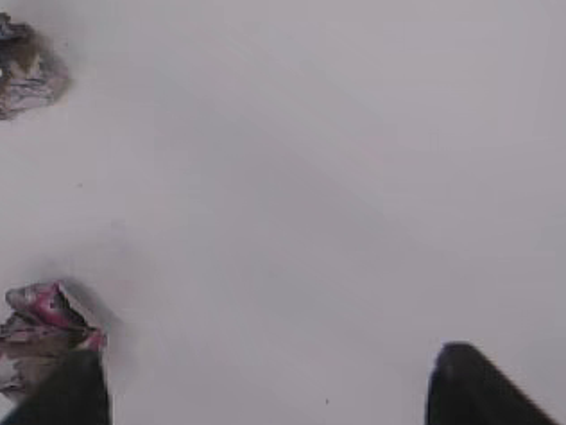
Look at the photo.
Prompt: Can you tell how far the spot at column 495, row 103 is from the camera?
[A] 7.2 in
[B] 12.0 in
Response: B

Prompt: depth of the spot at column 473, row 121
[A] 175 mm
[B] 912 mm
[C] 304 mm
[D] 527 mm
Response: C

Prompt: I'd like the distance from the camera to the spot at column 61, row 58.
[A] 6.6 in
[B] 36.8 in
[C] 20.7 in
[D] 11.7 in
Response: D

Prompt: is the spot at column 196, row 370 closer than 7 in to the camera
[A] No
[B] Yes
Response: A

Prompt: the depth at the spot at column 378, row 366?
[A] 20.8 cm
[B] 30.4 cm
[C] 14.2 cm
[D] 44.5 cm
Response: B

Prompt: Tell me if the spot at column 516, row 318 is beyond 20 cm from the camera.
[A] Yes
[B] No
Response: A

